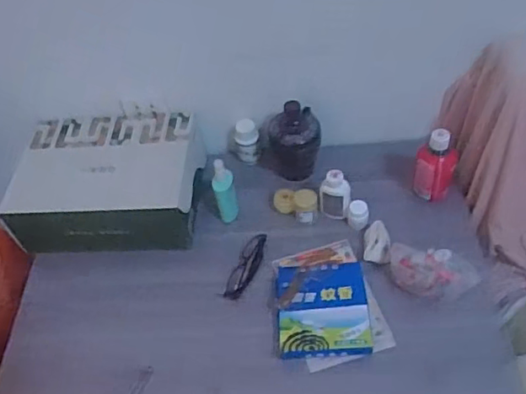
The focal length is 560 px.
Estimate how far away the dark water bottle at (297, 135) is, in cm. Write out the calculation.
Endpoints: (294, 100), (294, 181)
Actual size ~ 16.3 cm
Size in the image = 181 - 100 = 81 px
Distance from the camera = focal length * actual size / size in the image = 560 * 16.3 / 81 = 112.7 cm
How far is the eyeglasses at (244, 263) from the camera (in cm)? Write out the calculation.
Endpoints: (264, 233), (231, 300)
Actual size ~ 12.7 cm
Size in the image = sqrt((264 - 231)**2 + (300 - 233)**2) = 75 px
Distance from the camera = focal length * actual size / size in the image = 560 * 12.7 / 75 = 94.8 cm
